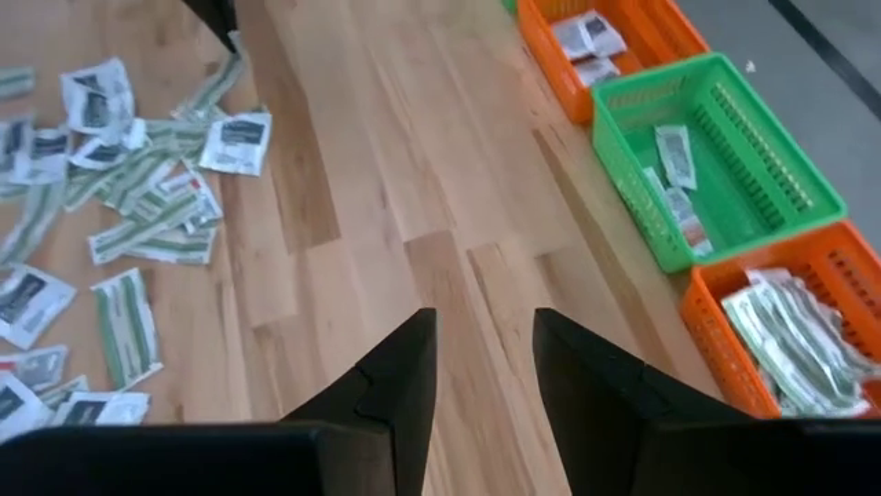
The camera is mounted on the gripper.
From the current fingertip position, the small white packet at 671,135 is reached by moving 7 inches to the right, 1 inch up and 11 inches forward.
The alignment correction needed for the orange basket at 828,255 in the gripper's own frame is 9 inches to the right and 2 inches down.
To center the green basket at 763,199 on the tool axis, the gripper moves 9 inches to the right and 1 inch down.
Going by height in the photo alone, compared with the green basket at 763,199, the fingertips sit lower.
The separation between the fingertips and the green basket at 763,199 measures 13 inches.
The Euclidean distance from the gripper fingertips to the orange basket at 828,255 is 12 inches.
